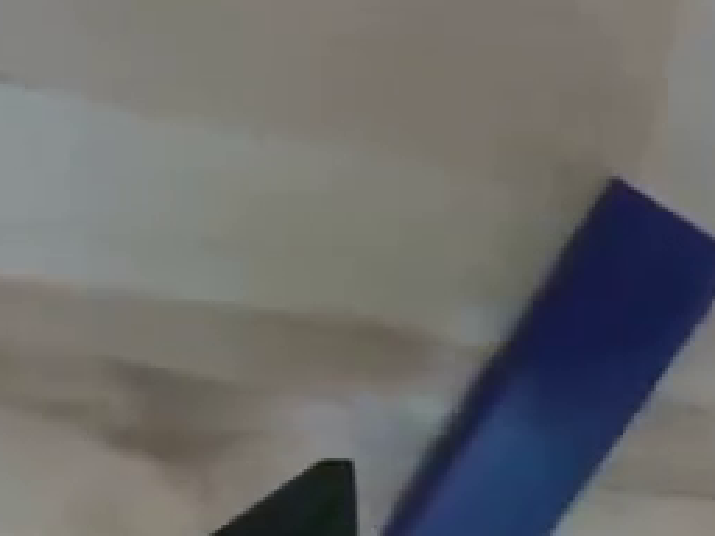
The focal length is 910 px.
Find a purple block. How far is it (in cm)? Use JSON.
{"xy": [568, 395], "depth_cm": 15.1}
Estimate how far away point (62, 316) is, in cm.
16.5
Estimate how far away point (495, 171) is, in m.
0.157
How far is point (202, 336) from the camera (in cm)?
16.5
